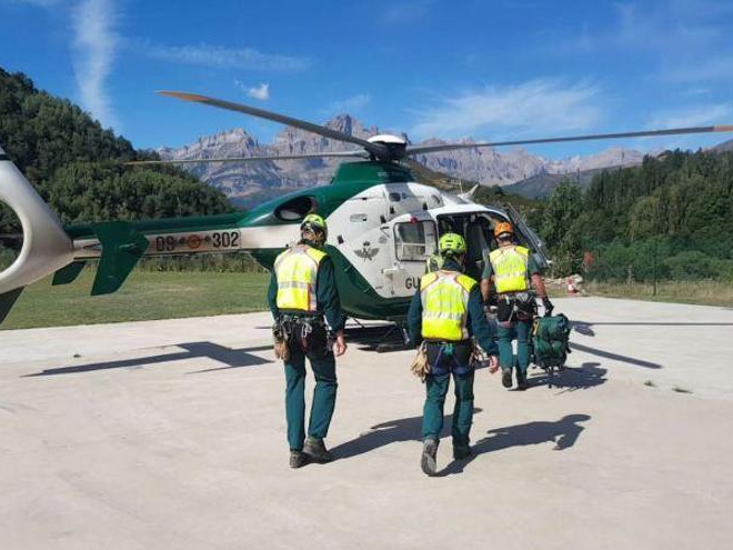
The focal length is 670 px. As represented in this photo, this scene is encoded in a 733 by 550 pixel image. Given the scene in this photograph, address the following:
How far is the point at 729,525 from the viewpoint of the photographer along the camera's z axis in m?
4.54

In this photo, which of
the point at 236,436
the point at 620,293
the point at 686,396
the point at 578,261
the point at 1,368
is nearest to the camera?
the point at 236,436

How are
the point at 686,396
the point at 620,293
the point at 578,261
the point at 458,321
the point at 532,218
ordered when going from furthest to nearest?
the point at 532,218
the point at 578,261
the point at 620,293
the point at 686,396
the point at 458,321

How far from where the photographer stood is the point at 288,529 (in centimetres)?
440

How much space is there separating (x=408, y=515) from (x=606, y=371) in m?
6.14

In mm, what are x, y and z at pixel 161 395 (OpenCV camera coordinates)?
(-2595, 1518, 8446)

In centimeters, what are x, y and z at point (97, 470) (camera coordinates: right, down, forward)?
(-227, 164, 559)

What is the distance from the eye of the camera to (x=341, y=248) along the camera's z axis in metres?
11.3

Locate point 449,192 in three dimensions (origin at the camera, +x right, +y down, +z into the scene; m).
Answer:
(1.50, -1.49, 12.32)

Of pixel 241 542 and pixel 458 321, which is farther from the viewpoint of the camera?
pixel 458 321

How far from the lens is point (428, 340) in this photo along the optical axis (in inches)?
223

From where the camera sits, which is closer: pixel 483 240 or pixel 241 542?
pixel 241 542

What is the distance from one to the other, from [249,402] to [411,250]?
14.6 ft

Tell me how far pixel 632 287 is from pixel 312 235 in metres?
22.8

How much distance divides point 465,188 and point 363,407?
25.1 ft

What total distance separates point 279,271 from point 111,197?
256ft

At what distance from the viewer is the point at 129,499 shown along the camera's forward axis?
4.93 m

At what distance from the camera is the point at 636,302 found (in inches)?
819

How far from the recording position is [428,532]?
4.37m

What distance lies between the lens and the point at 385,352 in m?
11.5

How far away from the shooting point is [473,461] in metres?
5.82

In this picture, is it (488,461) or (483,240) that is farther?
(483,240)

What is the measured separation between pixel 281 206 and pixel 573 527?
8.21 meters
